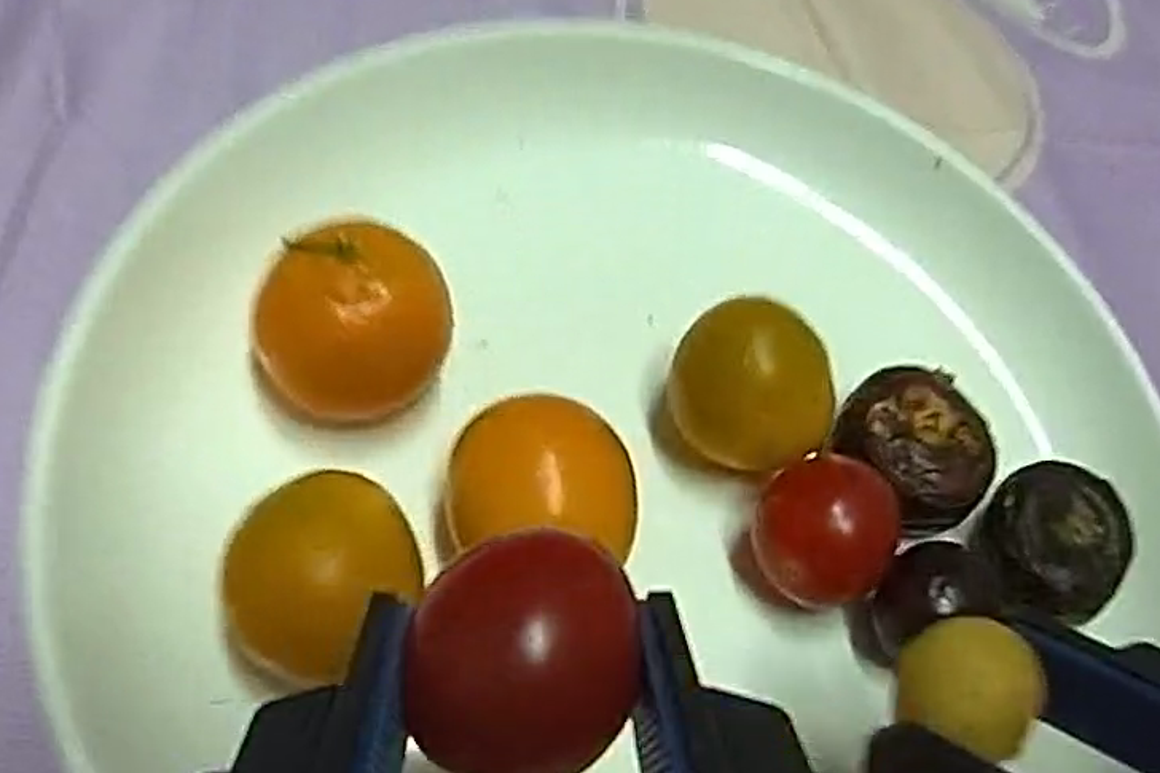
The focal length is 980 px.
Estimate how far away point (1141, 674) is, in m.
0.121
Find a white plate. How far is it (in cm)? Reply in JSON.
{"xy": [599, 180], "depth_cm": 25.0}
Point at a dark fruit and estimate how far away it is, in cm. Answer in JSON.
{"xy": [910, 418], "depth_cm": 20.4}
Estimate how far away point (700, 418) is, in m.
0.199
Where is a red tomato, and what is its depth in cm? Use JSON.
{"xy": [520, 663], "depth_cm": 10.3}
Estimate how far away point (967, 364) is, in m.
0.237
